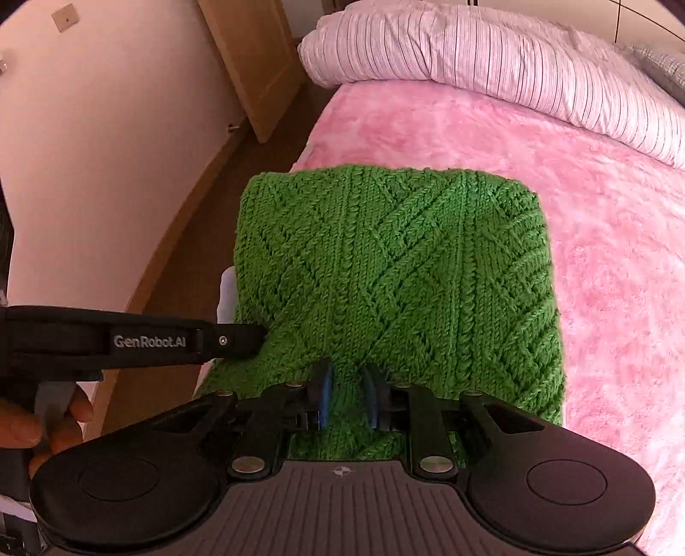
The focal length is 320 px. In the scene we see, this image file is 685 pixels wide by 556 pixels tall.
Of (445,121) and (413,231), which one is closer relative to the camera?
(413,231)

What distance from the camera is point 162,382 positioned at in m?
0.97

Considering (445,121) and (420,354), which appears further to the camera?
(445,121)

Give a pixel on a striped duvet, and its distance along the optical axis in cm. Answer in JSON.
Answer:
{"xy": [492, 64], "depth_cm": 33.4}

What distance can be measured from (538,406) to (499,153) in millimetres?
333

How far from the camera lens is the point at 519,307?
0.454ft

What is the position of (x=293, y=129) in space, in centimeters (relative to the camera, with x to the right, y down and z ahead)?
(-25.1, -91.8, 156.1)

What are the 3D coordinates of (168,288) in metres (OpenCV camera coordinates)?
(-0.701, -0.041, 1.181)

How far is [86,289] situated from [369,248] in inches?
45.21

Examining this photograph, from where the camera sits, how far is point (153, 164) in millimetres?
1093

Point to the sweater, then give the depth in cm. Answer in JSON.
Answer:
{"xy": [398, 273], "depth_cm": 16.2}

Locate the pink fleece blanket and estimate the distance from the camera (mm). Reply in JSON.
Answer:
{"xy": [599, 240], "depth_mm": 254}

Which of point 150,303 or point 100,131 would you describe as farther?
point 150,303

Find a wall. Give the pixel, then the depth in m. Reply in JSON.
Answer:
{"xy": [107, 149], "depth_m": 0.845}

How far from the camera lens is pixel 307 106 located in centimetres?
166.2

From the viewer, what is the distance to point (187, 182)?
131.4cm

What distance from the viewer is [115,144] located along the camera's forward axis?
2.868 ft

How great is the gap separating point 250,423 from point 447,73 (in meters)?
0.52

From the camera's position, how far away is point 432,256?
0.16 meters

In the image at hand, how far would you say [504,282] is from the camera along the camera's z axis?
0.478 feet

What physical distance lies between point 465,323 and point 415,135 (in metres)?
0.31
